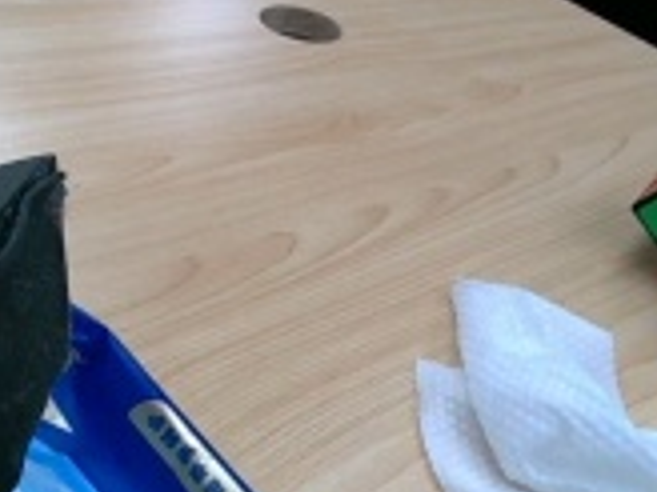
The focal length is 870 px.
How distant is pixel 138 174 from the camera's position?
34.3 cm

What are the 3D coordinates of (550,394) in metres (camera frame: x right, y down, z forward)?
(0.067, 0.044, 0.268)

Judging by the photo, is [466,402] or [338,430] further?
[466,402]

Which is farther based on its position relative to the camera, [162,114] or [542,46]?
[542,46]

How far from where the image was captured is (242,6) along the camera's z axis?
0.503 meters

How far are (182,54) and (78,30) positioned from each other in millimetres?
54

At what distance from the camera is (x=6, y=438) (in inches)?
3.23

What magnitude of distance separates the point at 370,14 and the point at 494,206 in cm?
20.2

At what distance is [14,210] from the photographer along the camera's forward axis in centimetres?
8.7

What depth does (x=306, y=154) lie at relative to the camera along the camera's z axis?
1.259ft

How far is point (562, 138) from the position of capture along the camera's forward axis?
0.458m

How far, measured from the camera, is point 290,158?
37.9 cm

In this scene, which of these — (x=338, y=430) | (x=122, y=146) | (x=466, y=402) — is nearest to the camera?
(x=338, y=430)

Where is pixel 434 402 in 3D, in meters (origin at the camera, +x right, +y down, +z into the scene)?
(0.033, 0.049, 0.280)

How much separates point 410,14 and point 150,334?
0.346 meters

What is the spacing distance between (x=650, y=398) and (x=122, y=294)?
0.184 metres

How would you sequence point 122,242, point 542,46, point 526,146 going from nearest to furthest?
1. point 122,242
2. point 526,146
3. point 542,46

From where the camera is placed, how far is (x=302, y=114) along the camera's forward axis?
0.413m

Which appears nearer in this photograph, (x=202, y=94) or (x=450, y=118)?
(x=202, y=94)

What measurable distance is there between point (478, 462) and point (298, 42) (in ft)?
0.938

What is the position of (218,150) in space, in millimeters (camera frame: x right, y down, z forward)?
(-48, -42, 371)

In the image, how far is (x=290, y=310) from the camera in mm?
299

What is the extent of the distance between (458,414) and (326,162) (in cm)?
14.5
